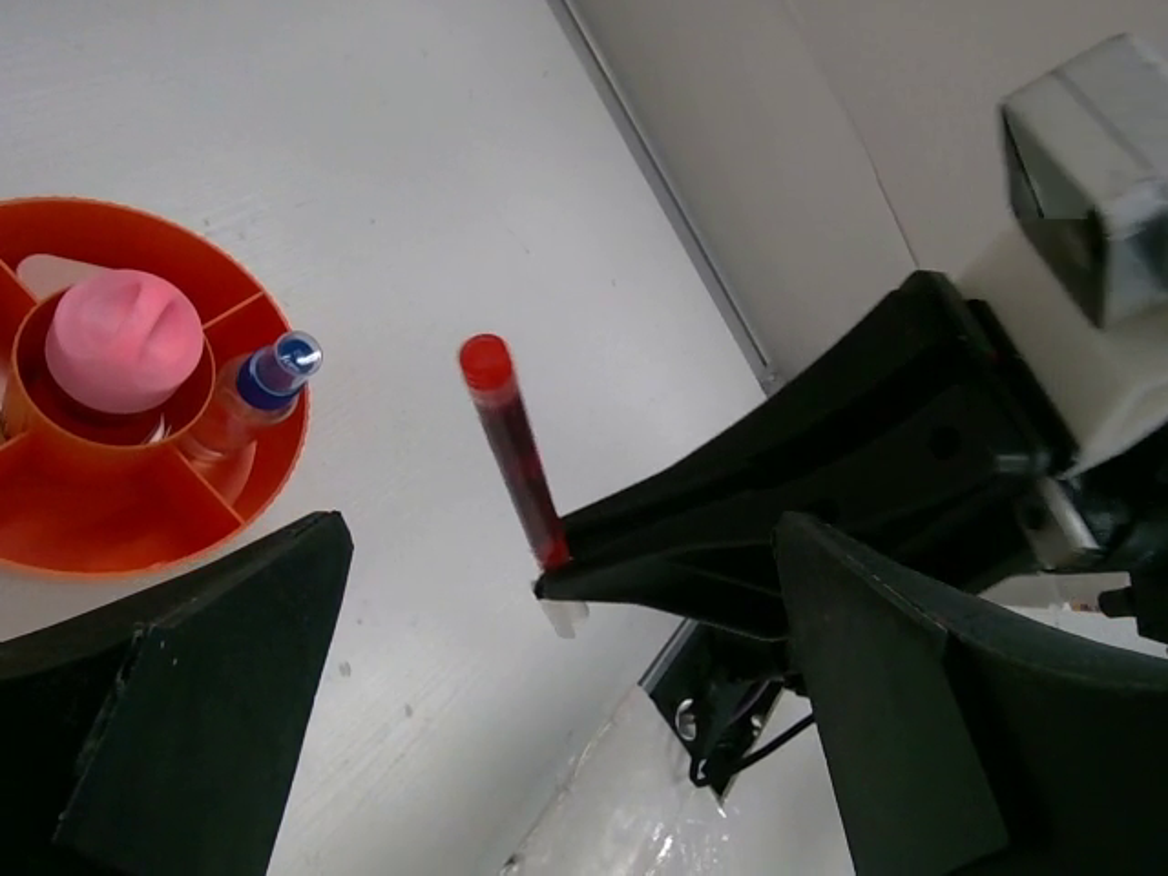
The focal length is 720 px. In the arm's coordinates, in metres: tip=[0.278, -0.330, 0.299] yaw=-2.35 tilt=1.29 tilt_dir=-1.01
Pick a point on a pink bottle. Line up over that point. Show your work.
Pink bottle: pixel (123, 345)
Spot straight below the gripper: (225, 617)
Offset right in the picture ≈ -0.075 m
Offset up in the picture ≈ 0.066 m
Picture right, in the arm's axes = (cos(yaw), sin(yaw)) = (cos(-2.35), sin(-2.35)) = (-0.703, -0.711)
Picture up, in the arm's axes = (-sin(yaw), cos(yaw)) = (0.711, -0.703)
Move = offset right × picture right + offset up × picture up = -0.075 × (-0.703, -0.711) + 0.066 × (0.711, -0.703) = (0.100, 0.007) m
New position = tip + move = (0.278, -0.330) + (0.100, 0.007) = (0.378, -0.323) m
Length of the move = √(0.100² + 0.007²) = 0.100 m
Already lined up (within 0.02 m)? 0.100 ≥ 0.02, so no
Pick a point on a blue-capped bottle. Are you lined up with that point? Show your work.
Blue-capped bottle: pixel (261, 384)
Spot straight below the gripper: (225, 617)
Offset right in the picture ≈ -0.029 m (measured parallel to the ground, though from here the point appears right of the landing spot)
Offset up in the picture ≈ 0.074 m
Picture right, in the arm's axes = (cos(yaw), sin(yaw)) = (cos(-2.35), sin(-2.35)) = (-0.703, -0.711)
Picture up, in the arm's axes = (-sin(yaw), cos(yaw)) = (0.711, -0.703)
Move = offset right × picture right + offset up × picture up = -0.029 × (-0.703, -0.711) + 0.074 × (0.711, -0.703) = (0.073, -0.031) m
New position = tip + move = (0.278, -0.330) + (0.073, -0.031) = (0.351, -0.361) m
Length of the move = √(0.073² + (-0.031)²) = 0.079 m
Lined up (within 0.02 m)? 0.079 ≥ 0.02, so no
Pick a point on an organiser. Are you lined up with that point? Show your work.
Organiser: pixel (92, 510)
Spot straight below the gripper: (225, 617)
Offset right in the picture ≈ -0.067 m
Offset up in the picture ≈ 0.041 m
Picture right, in the arm's axes = (cos(yaw), sin(yaw)) = (cos(-2.35), sin(-2.35)) = (-0.703, -0.711)
Picture up, in the arm's axes = (-sin(yaw), cos(yaw)) = (0.711, -0.703)
Move = offset right × picture right + offset up × picture up = -0.067 × (-0.703, -0.711) + 0.041 × (0.711, -0.703) = (0.076, 0.019) m
New position = tip + move = (0.278, -0.330) + (0.076, 0.019) = (0.354, -0.311) m
Length of the move = √(0.076² + 0.019²) = 0.078 m
Lined up (within 0.02 m)? 0.078 ≥ 0.02, so no
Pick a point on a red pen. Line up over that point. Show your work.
Red pen: pixel (488, 373)
Spot straight below the gripper: (225, 617)
Offset right in the picture ≈ -0.029 m (measured parallel to the ground, though from here the point appears right of the landing spot)
Offset up in the picture ≈ 0.021 m
Picture right, in the arm's axes = (cos(yaw), sin(yaw)) = (cos(-2.35), sin(-2.35)) = (-0.703, -0.711)
Picture up, in the arm's axes = (-sin(yaw), cos(yaw)) = (0.711, -0.703)
Move = offset right × picture right + offset up × picture up = -0.029 × (-0.703, -0.711) + 0.021 × (0.711, -0.703) = (0.035, 0.006) m
New position = tip + move = (0.278, -0.330) + (0.035, 0.006) = (0.313, -0.324) m
Length of the move = √(0.035² + 0.006²) = 0.036 m
Already lined up (within 0.02 m)? 0.036 ≥ 0.02, so no
